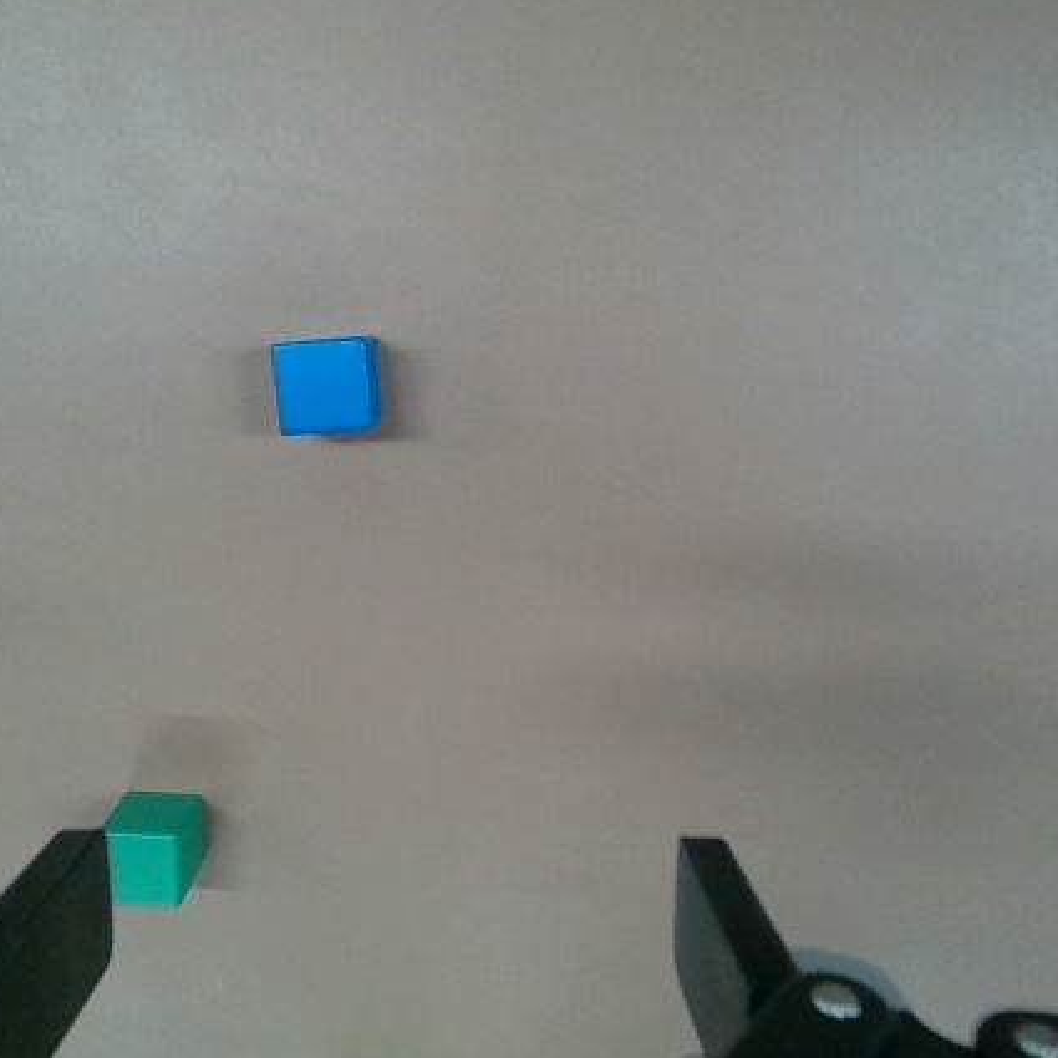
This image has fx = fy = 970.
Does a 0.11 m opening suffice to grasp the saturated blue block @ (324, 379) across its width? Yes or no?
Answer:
yes
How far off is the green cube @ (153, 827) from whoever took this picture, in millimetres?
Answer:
approximately 578 mm
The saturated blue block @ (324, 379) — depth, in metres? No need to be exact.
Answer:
approximately 0.51 m
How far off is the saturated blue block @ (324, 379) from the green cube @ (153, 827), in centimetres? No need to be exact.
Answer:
approximately 29 cm
